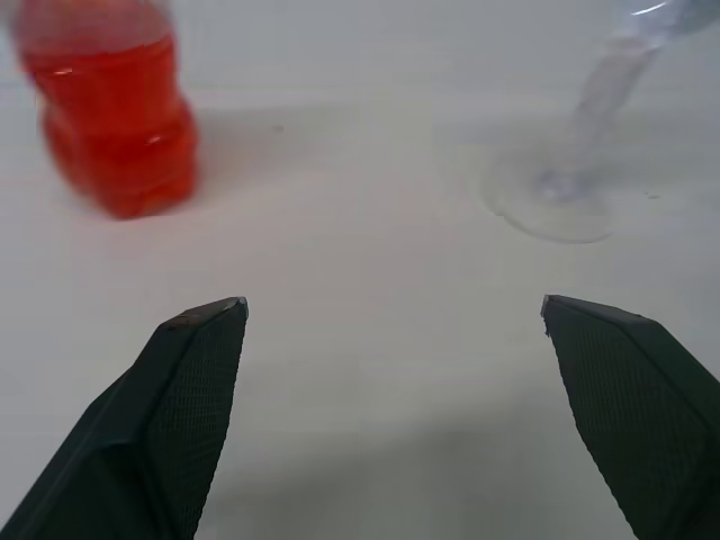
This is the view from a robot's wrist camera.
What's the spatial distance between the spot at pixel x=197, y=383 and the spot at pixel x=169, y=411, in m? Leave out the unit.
0.010

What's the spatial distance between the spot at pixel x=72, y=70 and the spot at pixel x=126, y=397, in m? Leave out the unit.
0.151

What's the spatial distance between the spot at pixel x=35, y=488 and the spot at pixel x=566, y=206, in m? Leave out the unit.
0.254

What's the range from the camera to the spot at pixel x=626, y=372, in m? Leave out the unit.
0.073

